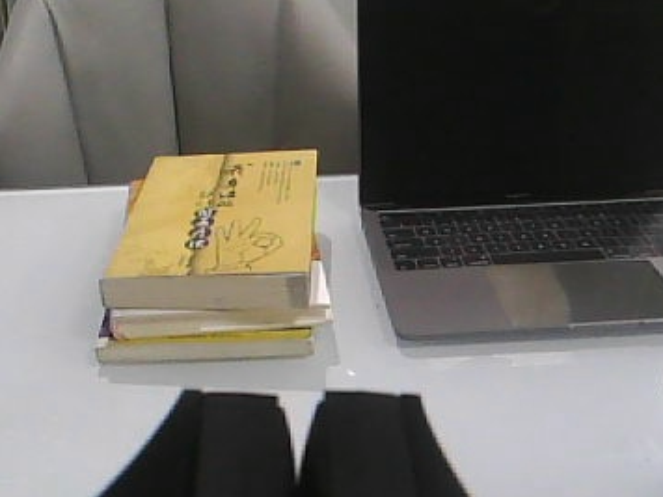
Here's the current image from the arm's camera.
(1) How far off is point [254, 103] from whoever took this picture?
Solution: Its depth is about 45.6 inches.
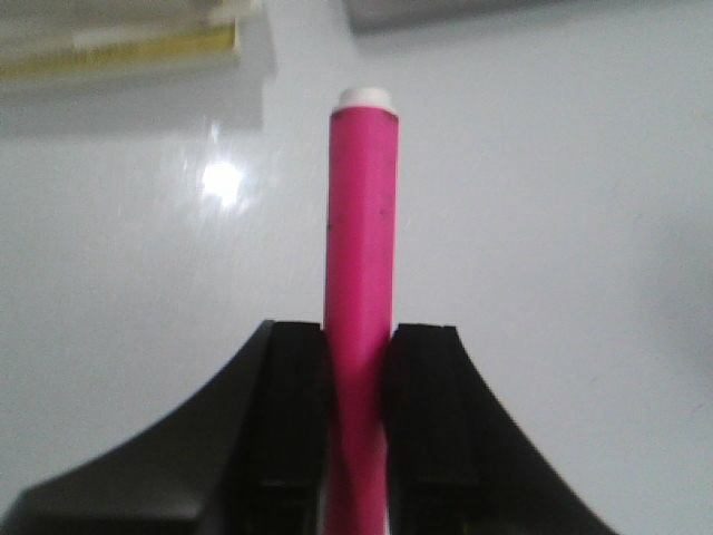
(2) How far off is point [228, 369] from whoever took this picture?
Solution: Its depth is about 3.7 inches.
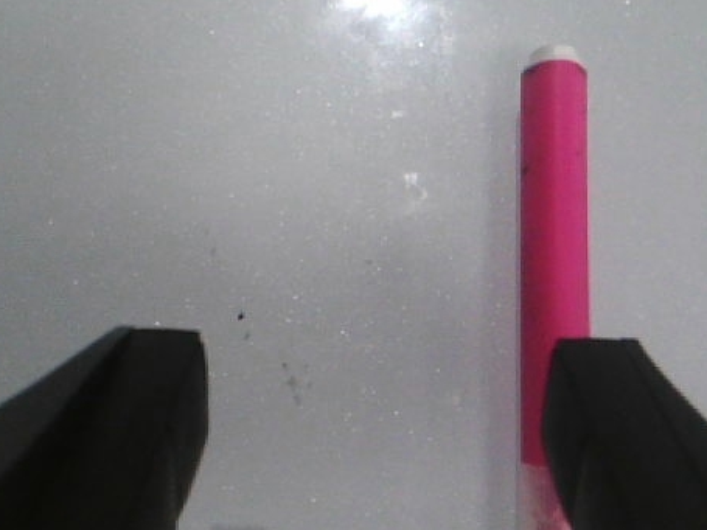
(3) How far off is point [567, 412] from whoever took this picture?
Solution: Its depth is about 3.9 inches.
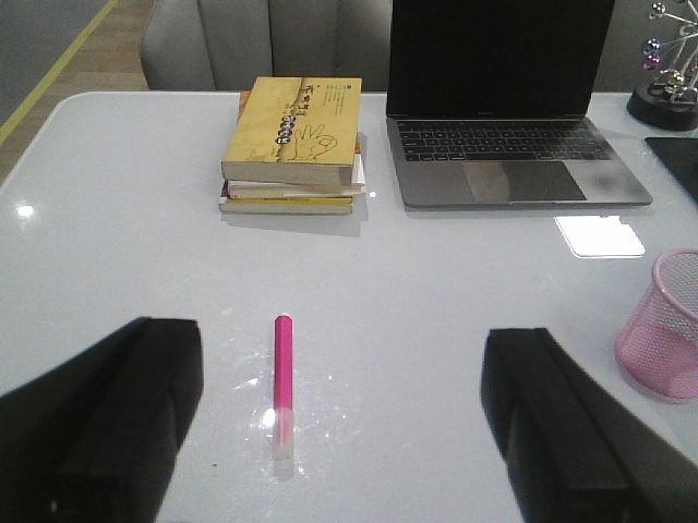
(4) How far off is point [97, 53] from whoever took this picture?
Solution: Its depth is about 104.9 inches.
